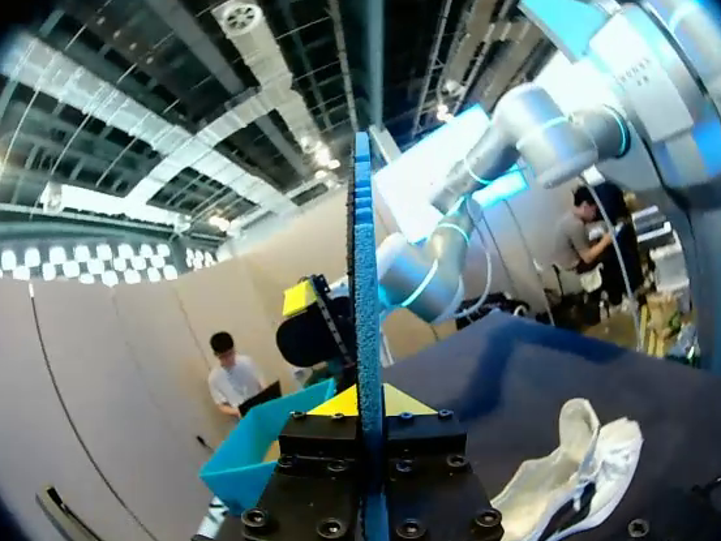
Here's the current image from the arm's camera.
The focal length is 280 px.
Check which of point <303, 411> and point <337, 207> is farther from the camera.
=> point <337, 207>
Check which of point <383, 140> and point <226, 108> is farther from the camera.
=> point <383, 140>
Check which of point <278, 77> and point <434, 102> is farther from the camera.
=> point <434, 102>
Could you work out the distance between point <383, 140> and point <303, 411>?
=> about 6.42 m
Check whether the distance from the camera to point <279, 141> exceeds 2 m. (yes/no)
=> yes
